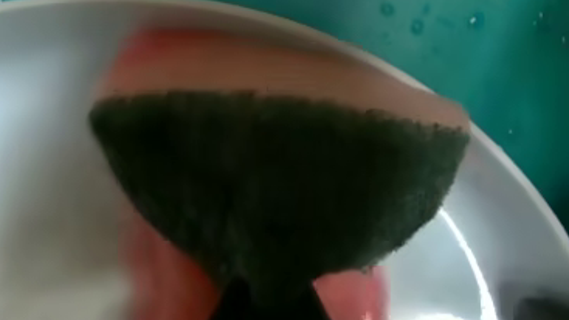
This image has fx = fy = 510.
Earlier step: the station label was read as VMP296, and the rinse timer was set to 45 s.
(1) What distance is the sponge at <275, 201> from the camera at? Answer in centimeters. Round it. Format: JSON
Solution: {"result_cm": 8}
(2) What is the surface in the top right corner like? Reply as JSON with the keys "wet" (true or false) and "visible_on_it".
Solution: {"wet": true, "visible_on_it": "water droplets"}
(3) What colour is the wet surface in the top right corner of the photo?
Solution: Teal green
(4) Can you measure the point at <2, 184> to the point at <281, 272>? Answer in centimeters. Round it. Format: JSON
Solution: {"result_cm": 6}
(5) Let me know the depth of the point at <131, 149>. Answer in centimeters. Round it. Format: JSON
Solution: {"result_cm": 7}
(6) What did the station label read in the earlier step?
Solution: VMP296
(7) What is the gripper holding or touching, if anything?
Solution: It seems to be holding a sponge-like pad with a dark, rough face.
